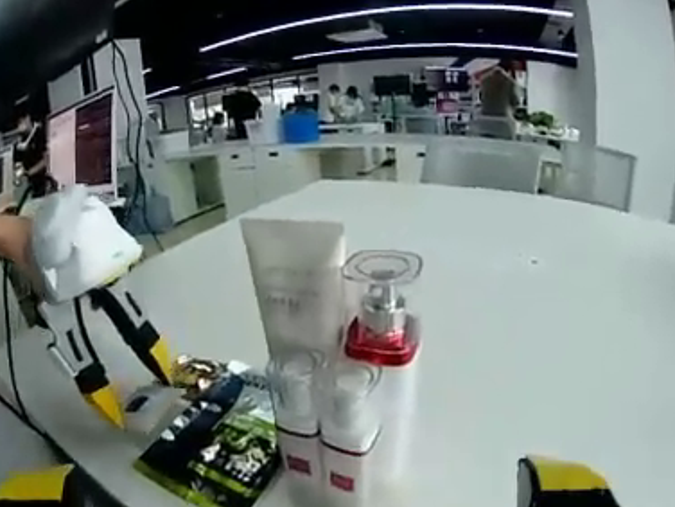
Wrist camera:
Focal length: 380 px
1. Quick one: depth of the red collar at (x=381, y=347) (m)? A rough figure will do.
0.18 m
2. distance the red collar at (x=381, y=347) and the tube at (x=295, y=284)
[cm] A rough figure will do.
5 cm
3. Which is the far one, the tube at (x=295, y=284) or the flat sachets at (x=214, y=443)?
the flat sachets
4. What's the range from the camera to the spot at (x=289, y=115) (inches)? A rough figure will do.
116 in
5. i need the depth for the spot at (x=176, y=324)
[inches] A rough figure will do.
18 in
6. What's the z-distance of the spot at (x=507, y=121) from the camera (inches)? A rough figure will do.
141 in
